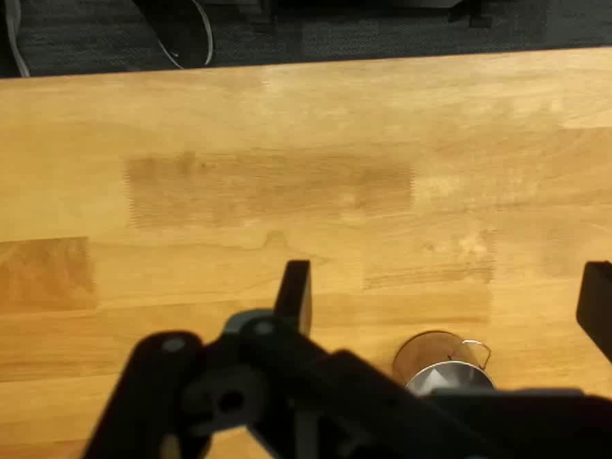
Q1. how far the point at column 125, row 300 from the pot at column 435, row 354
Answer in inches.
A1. 12.6 inches.

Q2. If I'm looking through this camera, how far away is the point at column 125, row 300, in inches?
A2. 20.8 inches.

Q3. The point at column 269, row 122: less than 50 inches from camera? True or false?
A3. True.

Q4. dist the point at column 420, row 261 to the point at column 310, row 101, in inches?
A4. 7.5 inches.

